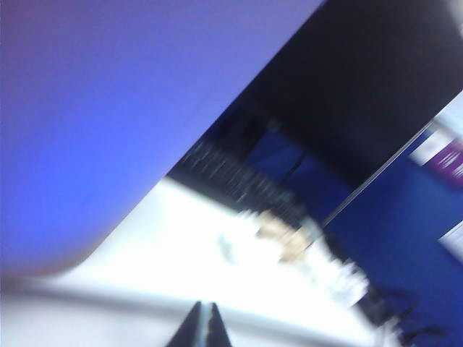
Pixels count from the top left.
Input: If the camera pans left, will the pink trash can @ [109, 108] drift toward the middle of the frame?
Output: Yes.
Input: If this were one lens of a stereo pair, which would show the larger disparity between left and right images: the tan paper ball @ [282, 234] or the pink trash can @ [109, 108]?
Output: The pink trash can.
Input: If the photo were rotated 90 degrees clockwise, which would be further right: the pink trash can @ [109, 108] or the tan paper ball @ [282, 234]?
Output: The pink trash can.
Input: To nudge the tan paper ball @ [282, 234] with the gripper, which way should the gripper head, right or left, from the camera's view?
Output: Right.
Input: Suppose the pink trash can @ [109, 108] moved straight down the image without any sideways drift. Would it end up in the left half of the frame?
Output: Yes.
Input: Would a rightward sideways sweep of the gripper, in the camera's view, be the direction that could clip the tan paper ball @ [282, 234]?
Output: Yes.
